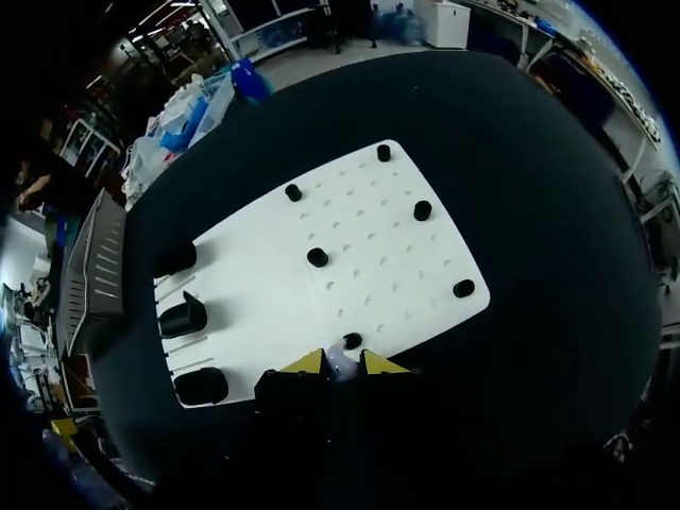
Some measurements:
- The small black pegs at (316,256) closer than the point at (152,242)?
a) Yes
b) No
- a
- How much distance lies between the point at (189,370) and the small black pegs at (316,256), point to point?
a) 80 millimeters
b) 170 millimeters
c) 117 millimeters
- b
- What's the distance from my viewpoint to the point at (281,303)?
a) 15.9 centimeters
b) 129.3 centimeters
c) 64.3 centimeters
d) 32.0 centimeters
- a
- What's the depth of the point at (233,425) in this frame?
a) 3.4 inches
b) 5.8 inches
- b
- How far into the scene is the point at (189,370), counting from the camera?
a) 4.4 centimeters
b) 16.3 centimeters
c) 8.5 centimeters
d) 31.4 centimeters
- b
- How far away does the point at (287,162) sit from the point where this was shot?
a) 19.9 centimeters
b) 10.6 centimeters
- a
